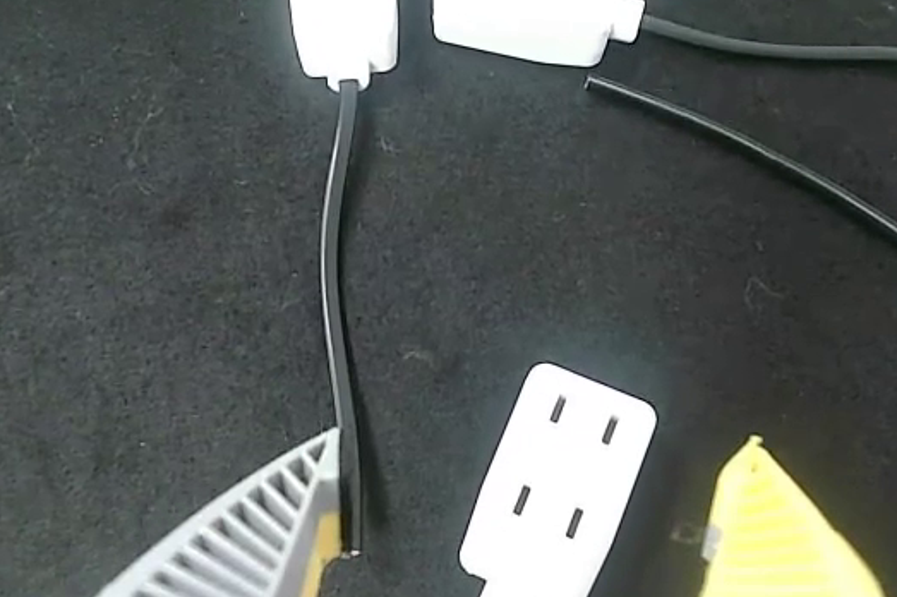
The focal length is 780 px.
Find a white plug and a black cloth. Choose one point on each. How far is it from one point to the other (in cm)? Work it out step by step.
White plug: pixel (573, 445), depth ≈ 16.6 cm
Black cloth: pixel (96, 127), depth ≈ 22.3 cm
Offset in the image plane ≈ 14.7 cm
Depth offset = 22.3 - 16.6 = 5.7 cm
Total distance = √(offset in the image plane² + depth offset²) = √(14.7² + 5.7²) = 15.8 cm
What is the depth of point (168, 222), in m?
0.21
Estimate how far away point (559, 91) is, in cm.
21.6
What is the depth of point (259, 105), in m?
0.22
